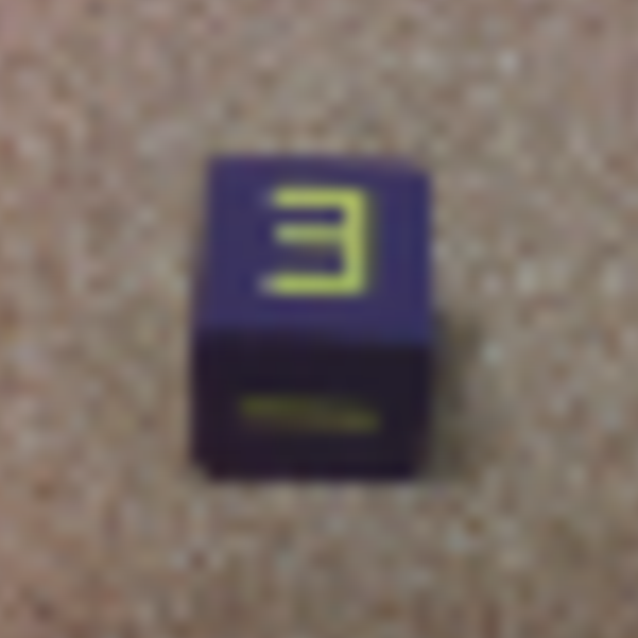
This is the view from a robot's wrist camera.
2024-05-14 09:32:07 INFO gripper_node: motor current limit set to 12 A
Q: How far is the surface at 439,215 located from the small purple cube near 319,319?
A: 7.0 centimeters
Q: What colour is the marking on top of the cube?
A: Yellow-green
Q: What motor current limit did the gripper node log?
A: 12 A
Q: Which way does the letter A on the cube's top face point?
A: It's not an A, it looks like a 3
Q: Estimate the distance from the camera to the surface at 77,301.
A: 30.4 centimeters
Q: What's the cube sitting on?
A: A speckled brownish surface
